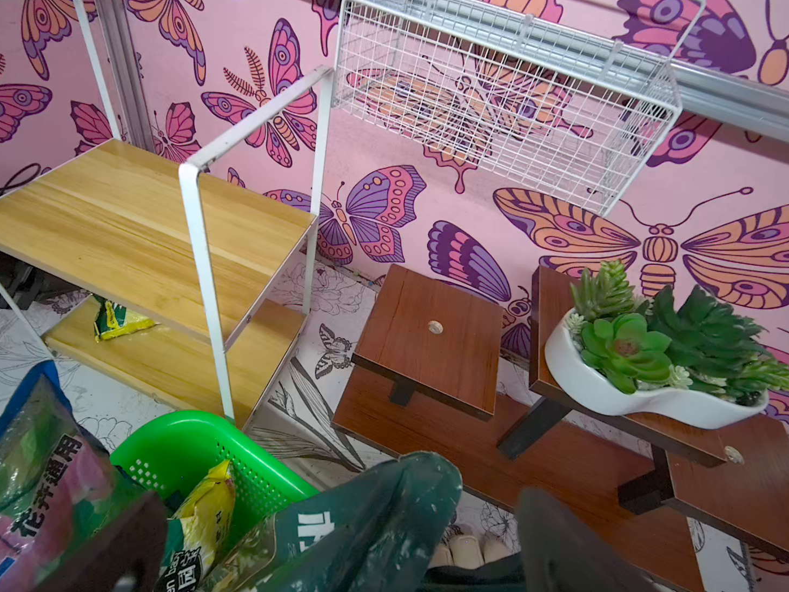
Prompt: Along the direction of approach, how far does the green basket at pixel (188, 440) lie ahead of the tips? Use centimeters. Round it.
Response: about 22 cm

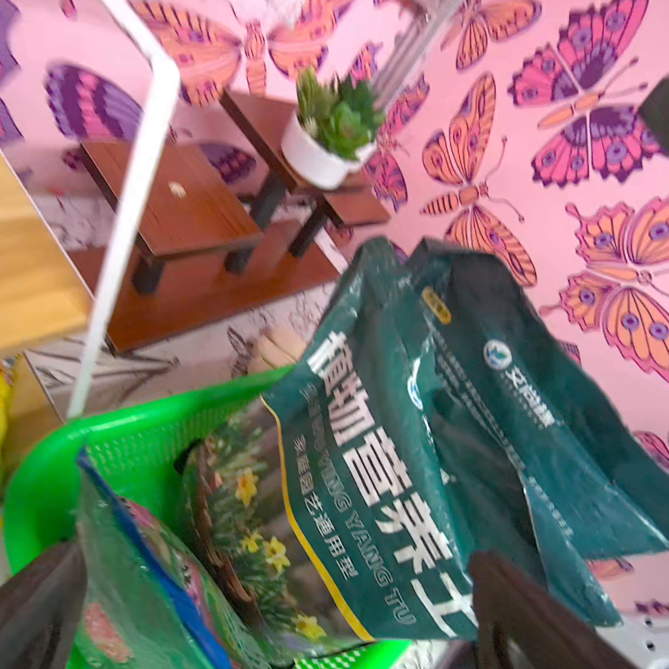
Prompt: Along the direction of approach, how far does the potted succulent lie ahead of the tips? Use centimeters. Round it.
Response: about 37 cm

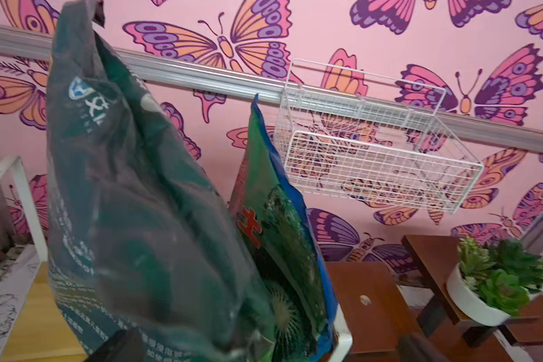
Prompt: Along the direction of approach, how far does the potted succulent lie ahead of the tips? Use centimeters. Round it.
Response: about 23 cm

